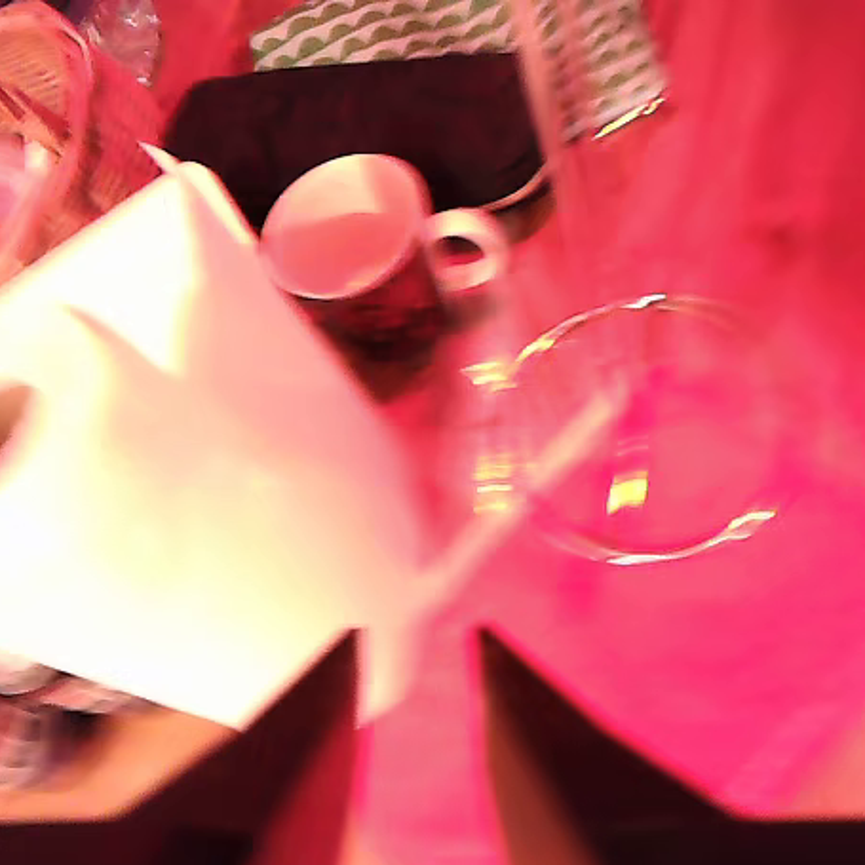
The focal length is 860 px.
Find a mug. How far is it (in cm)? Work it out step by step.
Location: (350, 236)
Edge pixels: (303, 175), (445, 309)
Size in the image = √((445 - 303)² + (309 - 175)²) = 195 px
Real size ≈ 9.9 cm
Distance from the camera = focal length × real size / size in the image = 860 × 9.9 / 195 = 43.7 cm
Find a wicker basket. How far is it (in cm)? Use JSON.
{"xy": [14, 61], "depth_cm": 53.4}
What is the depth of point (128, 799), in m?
0.441
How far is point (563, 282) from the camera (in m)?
0.454
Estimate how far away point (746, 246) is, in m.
0.423
